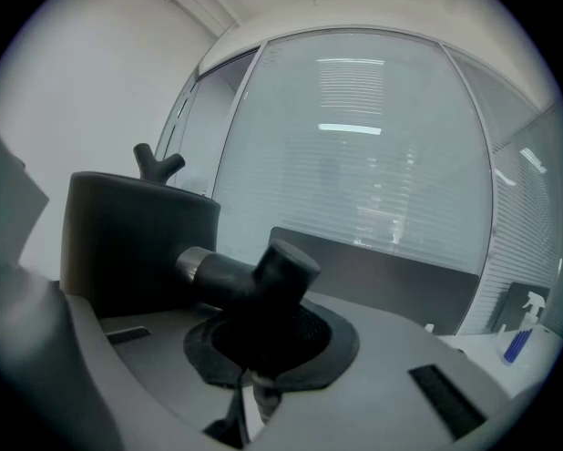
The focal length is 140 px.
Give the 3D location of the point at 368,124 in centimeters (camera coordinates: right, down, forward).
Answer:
(31.7, -36.1, 38.0)

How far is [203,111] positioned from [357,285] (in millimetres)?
2147

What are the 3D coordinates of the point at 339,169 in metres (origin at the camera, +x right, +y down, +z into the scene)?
(0.198, -0.191, 0.430)

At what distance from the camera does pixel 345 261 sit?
390 millimetres

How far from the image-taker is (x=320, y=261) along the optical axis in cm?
42.0

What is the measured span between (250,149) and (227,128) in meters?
0.245

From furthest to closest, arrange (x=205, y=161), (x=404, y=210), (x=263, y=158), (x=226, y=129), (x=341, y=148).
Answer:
1. (x=205, y=161)
2. (x=226, y=129)
3. (x=263, y=158)
4. (x=341, y=148)
5. (x=404, y=210)

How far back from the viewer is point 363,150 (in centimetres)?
39.5

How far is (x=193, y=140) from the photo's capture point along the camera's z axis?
4.294 feet

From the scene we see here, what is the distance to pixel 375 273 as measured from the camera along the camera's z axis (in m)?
0.355

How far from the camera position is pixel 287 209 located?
0.503m

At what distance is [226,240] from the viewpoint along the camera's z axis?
24.40 inches

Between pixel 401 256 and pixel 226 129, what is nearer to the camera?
pixel 401 256

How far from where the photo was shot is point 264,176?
21.21 inches

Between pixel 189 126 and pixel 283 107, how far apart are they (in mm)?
1444

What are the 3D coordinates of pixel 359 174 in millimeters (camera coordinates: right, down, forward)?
(259, -167, 406)

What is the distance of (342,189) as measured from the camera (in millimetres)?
428

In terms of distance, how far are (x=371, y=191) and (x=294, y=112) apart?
1.472 feet

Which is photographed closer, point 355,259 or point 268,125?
point 355,259

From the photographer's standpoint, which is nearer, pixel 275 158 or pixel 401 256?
pixel 401 256

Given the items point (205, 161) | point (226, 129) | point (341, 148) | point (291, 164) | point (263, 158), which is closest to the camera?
point (341, 148)

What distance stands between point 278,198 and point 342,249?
0.291 meters
